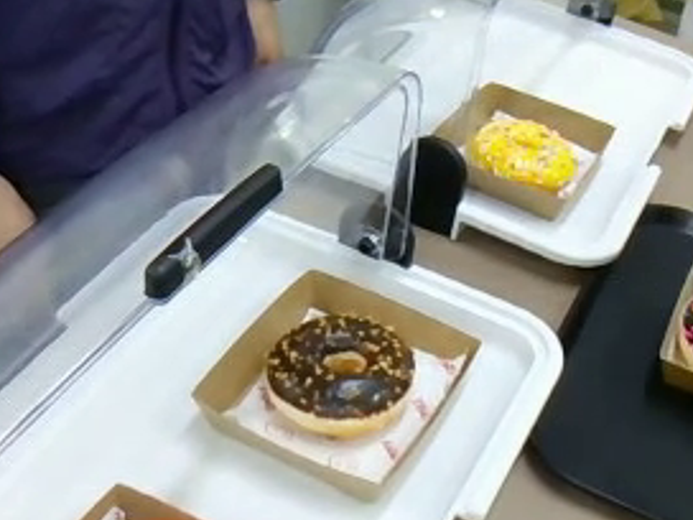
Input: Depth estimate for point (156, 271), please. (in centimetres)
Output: Close to 35.5cm.
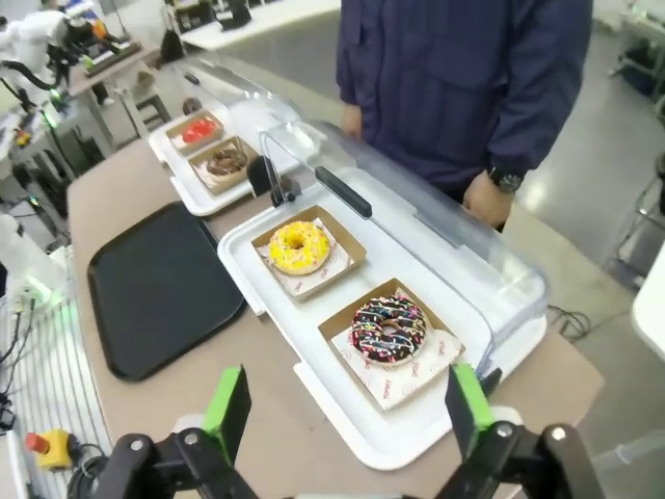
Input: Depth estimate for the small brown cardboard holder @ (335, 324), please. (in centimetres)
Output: Close to 48.4cm.
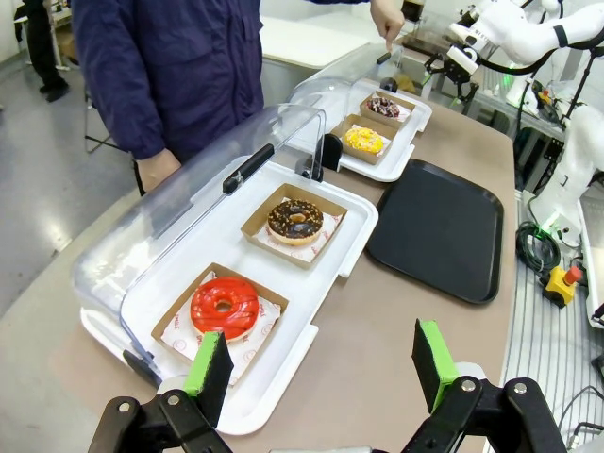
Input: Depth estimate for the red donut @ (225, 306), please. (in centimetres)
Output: Close to 45.0cm.
